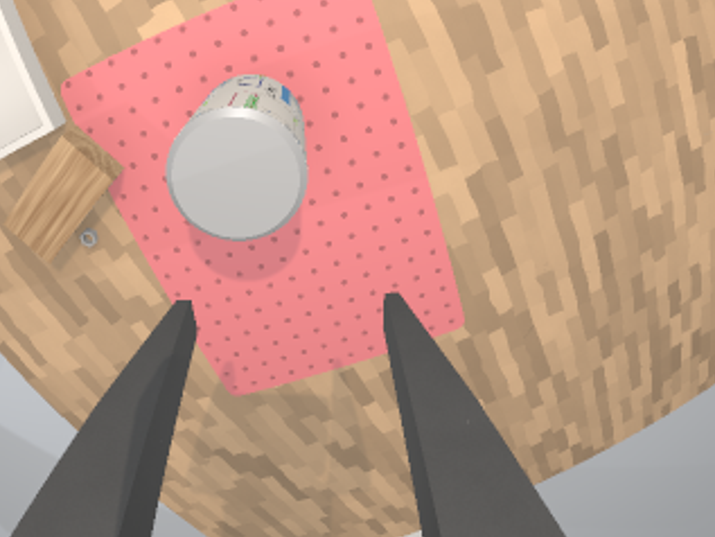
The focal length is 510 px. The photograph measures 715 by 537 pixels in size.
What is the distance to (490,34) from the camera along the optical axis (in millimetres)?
325

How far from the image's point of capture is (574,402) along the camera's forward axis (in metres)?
0.541

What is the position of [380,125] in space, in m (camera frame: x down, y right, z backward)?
(-0.102, 0.017, -0.351)

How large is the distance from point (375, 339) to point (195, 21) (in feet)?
0.990

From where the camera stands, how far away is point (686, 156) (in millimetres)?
395

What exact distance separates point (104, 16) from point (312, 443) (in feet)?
1.460

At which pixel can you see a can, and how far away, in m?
(240, 161), 0.241 m

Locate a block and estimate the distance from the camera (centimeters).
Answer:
(62, 192), 31.8 centimeters

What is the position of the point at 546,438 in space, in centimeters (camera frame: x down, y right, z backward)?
(21.1, 23.2, -57.0)

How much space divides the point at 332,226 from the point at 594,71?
0.795ft

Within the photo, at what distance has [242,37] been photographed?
12.09 inches

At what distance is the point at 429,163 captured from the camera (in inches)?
14.63

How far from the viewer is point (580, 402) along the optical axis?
544 mm

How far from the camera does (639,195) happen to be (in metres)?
0.409

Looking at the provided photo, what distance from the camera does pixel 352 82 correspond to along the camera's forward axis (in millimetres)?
333

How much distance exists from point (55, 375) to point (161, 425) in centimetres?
41.5
